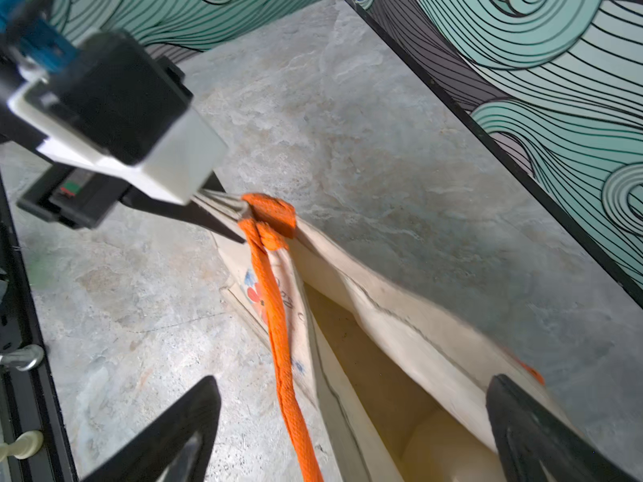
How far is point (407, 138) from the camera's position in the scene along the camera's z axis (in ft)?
1.56

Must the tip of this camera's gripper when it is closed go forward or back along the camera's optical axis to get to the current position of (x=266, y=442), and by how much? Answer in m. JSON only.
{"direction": "forward", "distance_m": 0.244}

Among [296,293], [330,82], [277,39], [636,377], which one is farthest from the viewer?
[277,39]

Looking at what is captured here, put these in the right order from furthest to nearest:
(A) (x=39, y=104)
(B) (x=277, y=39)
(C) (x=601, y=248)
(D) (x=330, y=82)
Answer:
(B) (x=277, y=39) > (D) (x=330, y=82) > (C) (x=601, y=248) > (A) (x=39, y=104)

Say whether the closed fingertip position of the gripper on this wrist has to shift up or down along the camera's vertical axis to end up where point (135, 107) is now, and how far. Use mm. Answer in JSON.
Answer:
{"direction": "up", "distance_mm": 91}

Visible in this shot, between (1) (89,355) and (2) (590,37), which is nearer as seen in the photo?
(2) (590,37)

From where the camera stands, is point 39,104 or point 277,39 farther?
point 277,39

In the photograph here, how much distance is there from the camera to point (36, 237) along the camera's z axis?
452 millimetres

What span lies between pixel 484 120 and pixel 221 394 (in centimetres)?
59.0

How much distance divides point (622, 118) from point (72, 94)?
512mm

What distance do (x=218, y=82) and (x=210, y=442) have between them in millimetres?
598

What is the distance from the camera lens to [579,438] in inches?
2.19

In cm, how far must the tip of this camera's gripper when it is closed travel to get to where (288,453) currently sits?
30.9

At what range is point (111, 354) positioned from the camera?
0.39 metres

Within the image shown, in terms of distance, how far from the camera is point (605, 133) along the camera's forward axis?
0.33 meters

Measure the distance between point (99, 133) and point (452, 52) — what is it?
0.57 meters

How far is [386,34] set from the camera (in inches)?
22.62

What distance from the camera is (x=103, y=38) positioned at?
0.289ft

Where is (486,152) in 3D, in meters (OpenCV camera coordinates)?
(0.297, -0.149, 0.460)

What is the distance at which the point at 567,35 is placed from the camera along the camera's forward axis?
1.041ft

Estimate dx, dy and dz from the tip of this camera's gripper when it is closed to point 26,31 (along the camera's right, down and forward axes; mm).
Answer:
(-105, -114, 2)

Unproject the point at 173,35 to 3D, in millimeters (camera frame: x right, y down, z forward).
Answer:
(-300, -393, 583)

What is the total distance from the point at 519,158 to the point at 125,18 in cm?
75.6

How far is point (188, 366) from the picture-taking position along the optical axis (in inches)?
14.73

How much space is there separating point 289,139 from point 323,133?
0.06 metres

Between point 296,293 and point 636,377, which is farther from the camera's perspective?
point 636,377

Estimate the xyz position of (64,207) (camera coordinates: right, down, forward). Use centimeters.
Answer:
(-12.9, -1.6, 14.9)
